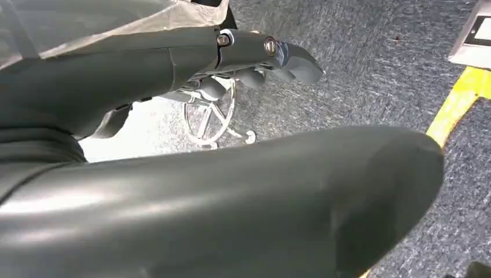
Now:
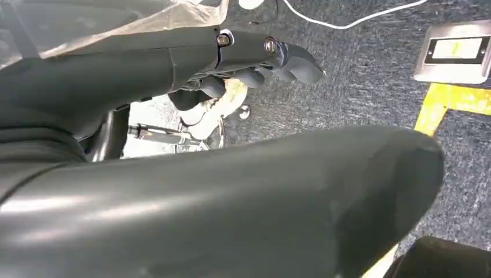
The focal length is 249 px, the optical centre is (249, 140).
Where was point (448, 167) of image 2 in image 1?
[465, 159]
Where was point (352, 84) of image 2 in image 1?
[378, 58]
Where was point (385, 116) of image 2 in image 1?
[408, 98]
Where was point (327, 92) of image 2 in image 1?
[349, 65]
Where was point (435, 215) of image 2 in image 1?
[440, 204]
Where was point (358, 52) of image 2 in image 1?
[391, 24]
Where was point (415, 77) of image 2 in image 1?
[450, 58]
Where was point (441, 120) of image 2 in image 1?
[469, 108]
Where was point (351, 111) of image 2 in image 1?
[372, 88]
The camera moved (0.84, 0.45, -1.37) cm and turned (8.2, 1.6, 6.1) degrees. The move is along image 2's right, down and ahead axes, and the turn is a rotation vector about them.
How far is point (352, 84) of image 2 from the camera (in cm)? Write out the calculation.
Match in image 1: (378, 58)
Lens distortion: small
With the camera's turn undone = (378, 58) rotated by (-8.2, -1.6, -6.1) degrees = (357, 85)
Shift in x = 357 - 352 = 5 px, too small to triangulate
Depth ~ 58.8 cm
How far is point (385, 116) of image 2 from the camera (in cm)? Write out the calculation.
Match in image 1: (408, 98)
Lens distortion: small
With the camera's turn undone = (408, 98) rotated by (-8.2, -1.6, -6.1) degrees = (392, 119)
Shift in x = 392 - 385 = 7 px, too small to triangulate
Depth ~ 52.6 cm
